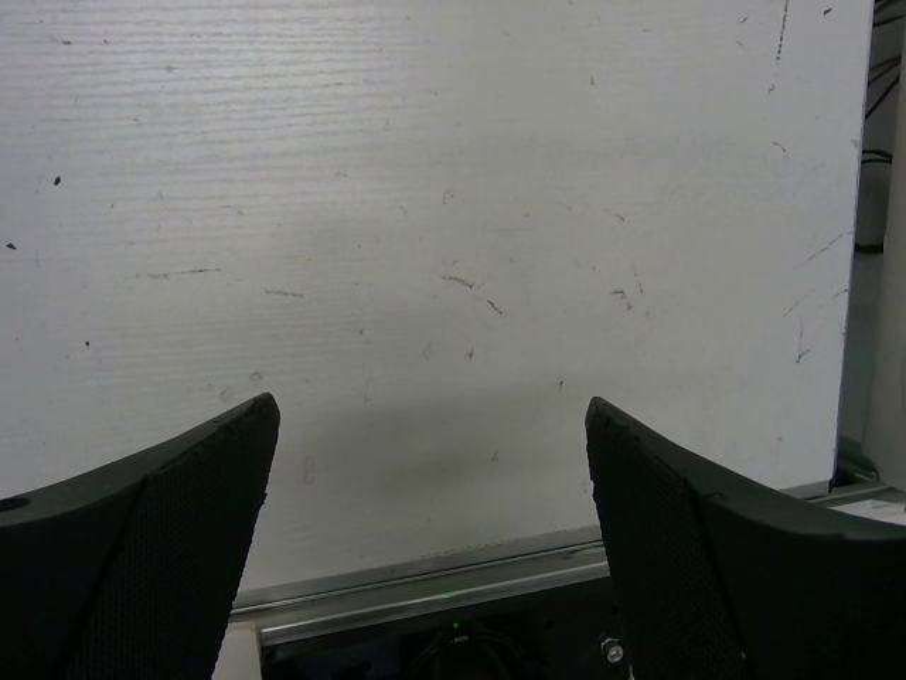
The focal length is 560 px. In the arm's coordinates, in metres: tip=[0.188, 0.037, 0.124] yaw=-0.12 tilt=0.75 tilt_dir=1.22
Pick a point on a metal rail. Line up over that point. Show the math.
Metal rail: at (425, 581)
Where the gripper would land: (388, 343)
Offset right in the image ~ 0.019 m
Offset up in the image ~ -0.129 m
Image right, in the arm's axes = (cos(yaw), sin(yaw)) = (cos(-0.12), sin(-0.12)) = (0.993, -0.120)
Image up, in the arm's axes = (-sin(yaw), cos(yaw)) = (0.120, 0.993)
Move = offset right * image right + offset up * image up = 0.019 * (0.993, -0.120) + (-0.129) * (0.120, 0.993) = (0.003, -0.130) m
New position = tip + move = (0.188, 0.037) + (0.003, -0.130) = (0.191, -0.093) m
Distance to move = sqrt(0.003**2 + (-0.130)**2) = 0.130 m
Lined up already (within 0.02 m)? 0.130 >= 0.02, so no
